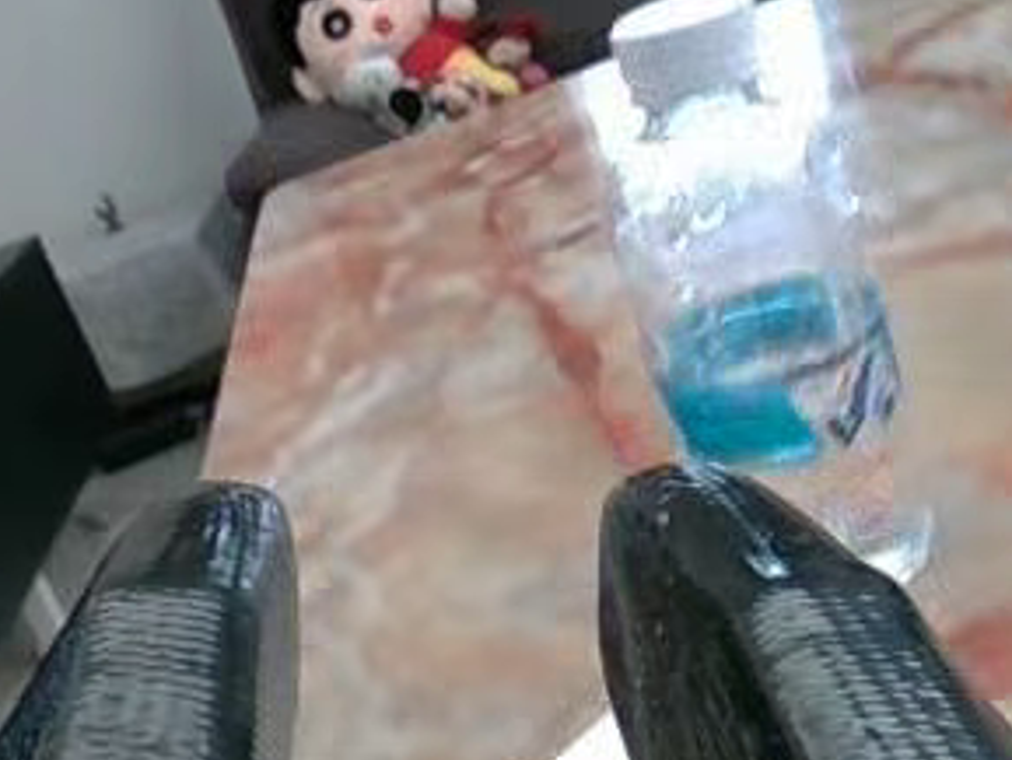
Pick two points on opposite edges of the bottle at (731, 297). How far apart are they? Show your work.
Real size: about 4.8 cm
Edge pixels: (639, 316), (869, 269)
Apparent size = sqrt((869 - 639)^2 + (316 - 269)^2) = 235 px
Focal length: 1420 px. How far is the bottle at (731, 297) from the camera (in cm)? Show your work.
Distance from the camera = focal length * real size / apparent size = 1420 * 4.8 / 235 = 29.0 cm
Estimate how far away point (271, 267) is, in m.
0.768
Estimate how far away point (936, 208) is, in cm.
50.1
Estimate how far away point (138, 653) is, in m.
0.068
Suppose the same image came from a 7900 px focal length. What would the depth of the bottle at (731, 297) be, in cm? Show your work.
Distance from the camera = focal length * real size / apparent size = 7900 * 4.8 / 235 = 161.4 cm
